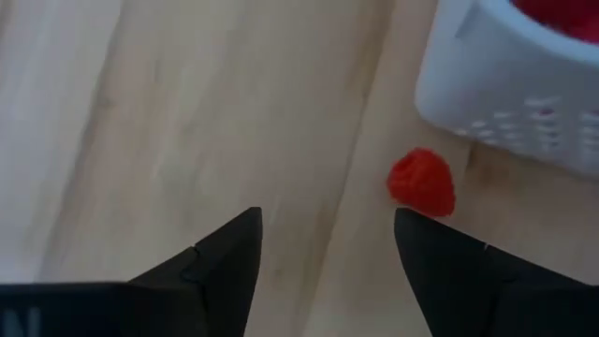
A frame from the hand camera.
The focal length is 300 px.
**Range to the red berry @ (422, 183)?**
About 11.6 centimeters from the camera.

**Give me the range from the camera to pixel (494, 29).**
Maybe 5.0 centimeters.

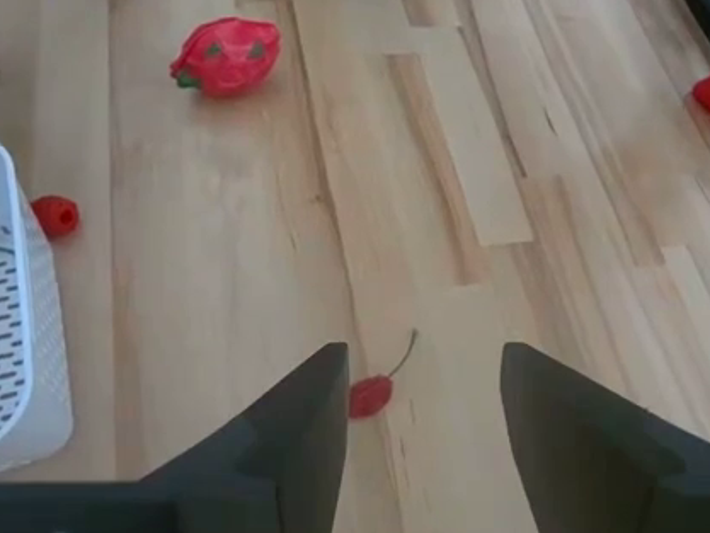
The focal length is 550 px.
**Range to pixel (426, 375)?**
About 32.8 centimeters from the camera.

**Give me the range from the camera to pixel (578, 479).**
Maybe 7.3 centimeters.

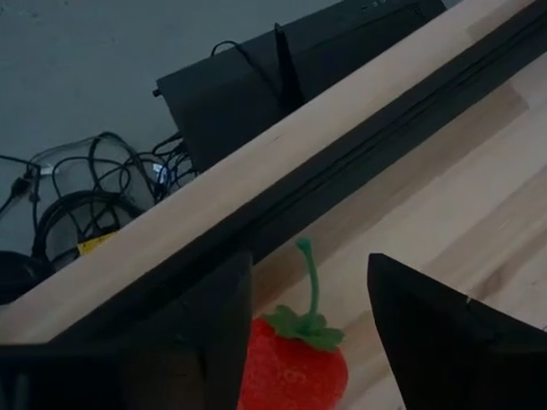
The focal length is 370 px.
**Range to the red strawberry @ (292, 363)?**
About 12.7 centimeters from the camera.

**Give me the range from the camera to pixel (367, 303).**
Maybe 14.8 centimeters.

